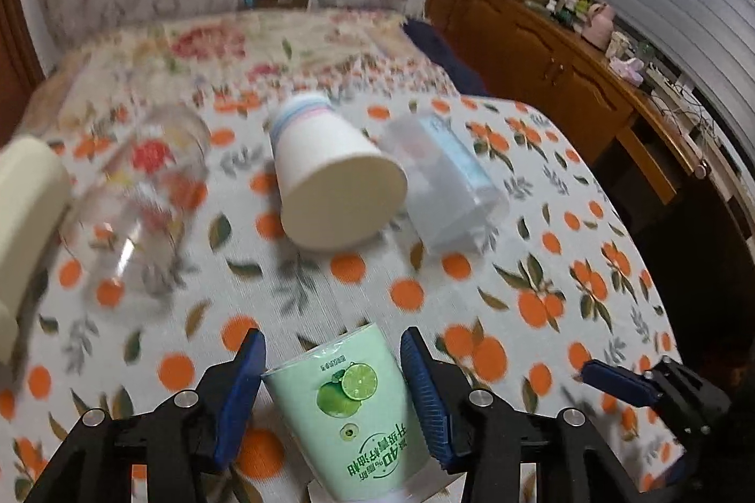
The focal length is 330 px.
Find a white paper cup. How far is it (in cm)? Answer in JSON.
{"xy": [335, 184], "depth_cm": 15.5}
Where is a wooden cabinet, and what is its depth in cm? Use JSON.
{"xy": [549, 66], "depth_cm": 101.7}
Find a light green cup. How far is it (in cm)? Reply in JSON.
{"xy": [356, 419], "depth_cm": 9.1}
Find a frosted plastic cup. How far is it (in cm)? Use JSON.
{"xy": [447, 189], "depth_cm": 17.0}
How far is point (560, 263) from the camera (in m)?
0.22
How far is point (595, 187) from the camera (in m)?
0.28
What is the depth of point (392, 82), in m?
0.80
